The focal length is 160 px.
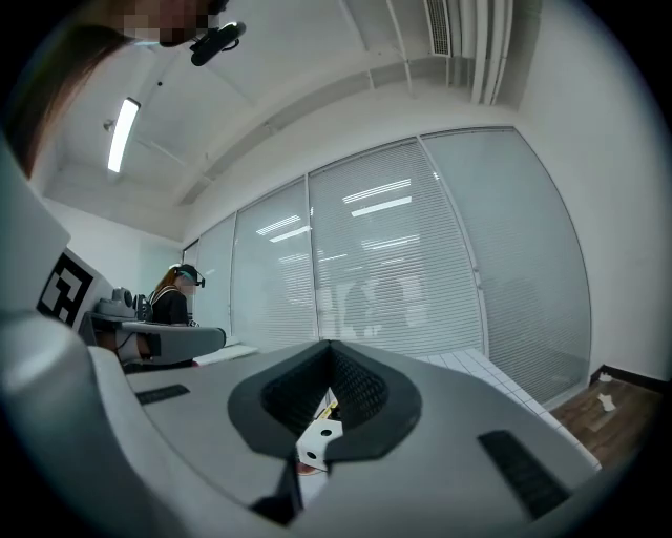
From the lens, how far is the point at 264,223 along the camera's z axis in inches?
61.78

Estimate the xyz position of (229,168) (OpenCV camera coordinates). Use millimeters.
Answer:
(-1854, -1714, 2247)

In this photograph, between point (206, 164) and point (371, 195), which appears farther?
point (206, 164)

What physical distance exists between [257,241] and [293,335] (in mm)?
1009

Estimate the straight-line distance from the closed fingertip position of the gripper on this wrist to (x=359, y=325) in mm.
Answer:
973

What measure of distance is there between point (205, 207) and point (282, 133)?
1888mm

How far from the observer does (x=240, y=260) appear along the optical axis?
5.278ft

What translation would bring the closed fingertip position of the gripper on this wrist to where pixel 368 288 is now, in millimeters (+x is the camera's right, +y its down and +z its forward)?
(225, 95, 923)

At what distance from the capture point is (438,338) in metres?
0.793

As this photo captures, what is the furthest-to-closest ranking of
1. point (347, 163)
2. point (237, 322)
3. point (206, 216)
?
point (206, 216) > point (237, 322) > point (347, 163)

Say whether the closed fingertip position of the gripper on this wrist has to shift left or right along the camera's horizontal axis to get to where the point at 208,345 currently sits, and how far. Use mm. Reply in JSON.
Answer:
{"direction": "left", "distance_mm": 113}

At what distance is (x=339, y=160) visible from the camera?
1.301 metres

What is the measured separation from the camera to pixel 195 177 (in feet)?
6.954

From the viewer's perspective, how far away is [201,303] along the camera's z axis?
184.7 cm

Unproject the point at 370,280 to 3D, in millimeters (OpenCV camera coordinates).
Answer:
(233, 92, 1033)

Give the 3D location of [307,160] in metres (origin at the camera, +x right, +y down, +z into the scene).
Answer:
(-0.292, -1.117, 1.491)

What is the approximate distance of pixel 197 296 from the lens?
1918 mm

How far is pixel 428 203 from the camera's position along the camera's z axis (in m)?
0.953

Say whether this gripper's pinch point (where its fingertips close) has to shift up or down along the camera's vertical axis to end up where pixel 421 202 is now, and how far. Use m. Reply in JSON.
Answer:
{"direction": "up", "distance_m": 0.491}

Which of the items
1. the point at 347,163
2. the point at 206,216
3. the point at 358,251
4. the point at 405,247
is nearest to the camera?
the point at 405,247

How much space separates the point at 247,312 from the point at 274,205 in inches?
44.61

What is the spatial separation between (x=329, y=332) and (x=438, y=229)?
39.81 inches

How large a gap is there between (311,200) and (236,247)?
1056 millimetres

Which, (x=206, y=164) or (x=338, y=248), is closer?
(x=338, y=248)

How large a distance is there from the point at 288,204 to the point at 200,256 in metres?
1.851

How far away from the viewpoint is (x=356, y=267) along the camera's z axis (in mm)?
1087

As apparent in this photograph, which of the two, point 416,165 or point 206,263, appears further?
point 206,263
